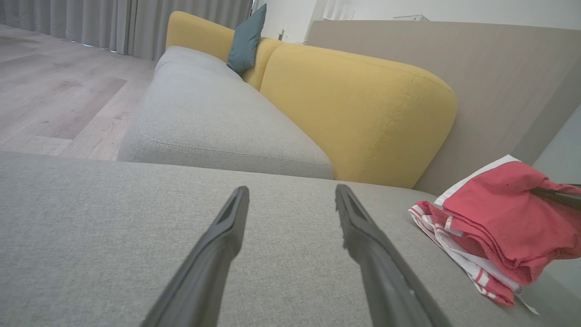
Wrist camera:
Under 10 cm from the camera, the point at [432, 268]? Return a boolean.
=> False
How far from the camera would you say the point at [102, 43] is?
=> 262.4 cm.
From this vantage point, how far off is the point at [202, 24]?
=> 224.5 cm.
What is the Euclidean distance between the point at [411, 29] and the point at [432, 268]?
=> 100.2 cm.
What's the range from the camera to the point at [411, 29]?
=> 90.2 cm.
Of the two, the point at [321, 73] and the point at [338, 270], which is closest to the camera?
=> The point at [338, 270].
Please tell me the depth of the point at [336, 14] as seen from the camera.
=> 161.9 cm.
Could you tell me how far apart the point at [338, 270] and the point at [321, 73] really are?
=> 84.1 cm.
